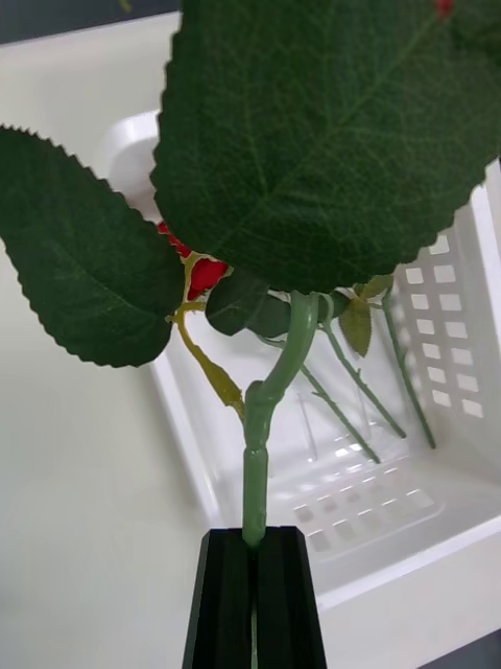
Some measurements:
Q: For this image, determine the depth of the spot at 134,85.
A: roughly 0.35m
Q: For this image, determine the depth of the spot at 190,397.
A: roughly 0.38m
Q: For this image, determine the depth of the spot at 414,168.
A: roughly 0.06m
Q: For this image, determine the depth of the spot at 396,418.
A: roughly 0.42m
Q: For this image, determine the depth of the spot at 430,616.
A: roughly 0.47m
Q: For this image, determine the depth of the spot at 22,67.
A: roughly 0.33m
